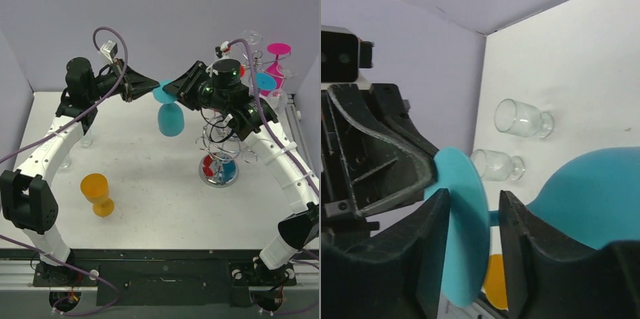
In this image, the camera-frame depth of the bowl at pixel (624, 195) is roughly 0.160 m.
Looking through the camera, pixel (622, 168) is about 0.170 m away.
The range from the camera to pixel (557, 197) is 0.167 m.
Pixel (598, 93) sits 0.533 m from the camera.
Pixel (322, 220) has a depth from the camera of 0.280 m.
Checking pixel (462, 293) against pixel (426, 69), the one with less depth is pixel (462, 293).
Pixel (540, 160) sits 0.633 m from the camera.
